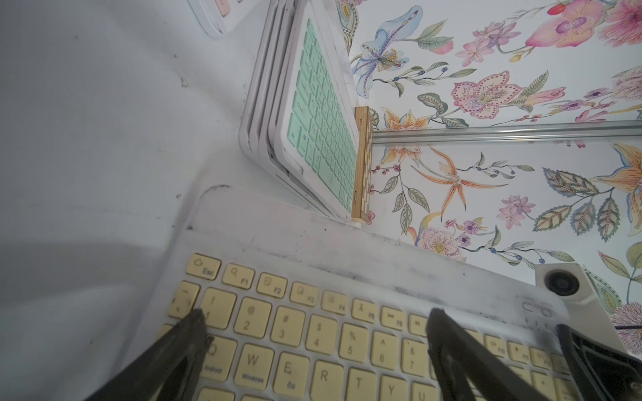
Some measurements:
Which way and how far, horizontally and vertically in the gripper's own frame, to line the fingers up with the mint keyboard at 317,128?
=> Go 1 mm to the left and 47 mm up.
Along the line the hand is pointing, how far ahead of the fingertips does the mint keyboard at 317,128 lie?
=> About 146 mm, forward only.
